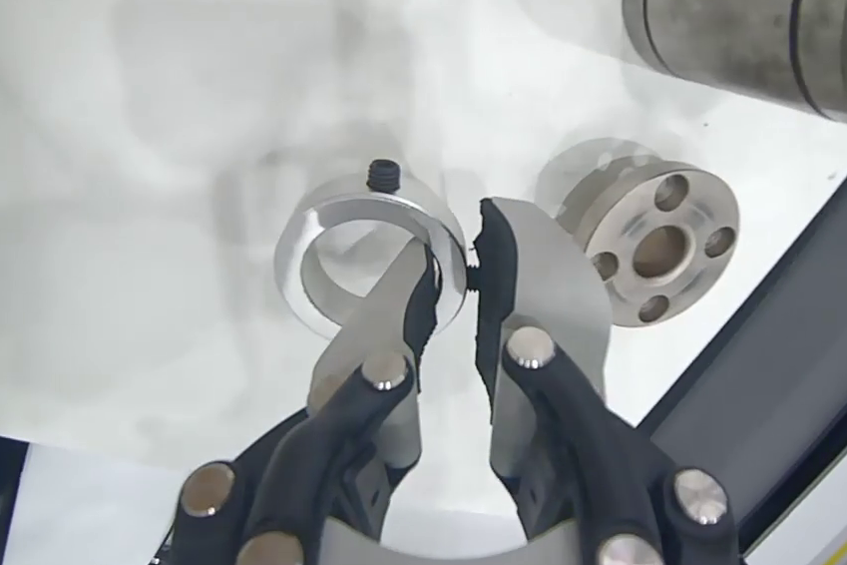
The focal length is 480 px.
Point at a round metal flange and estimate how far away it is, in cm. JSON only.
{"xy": [656, 226], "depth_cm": 14.6}
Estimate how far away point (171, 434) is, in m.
0.162
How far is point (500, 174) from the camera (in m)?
0.147
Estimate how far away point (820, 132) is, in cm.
17.0
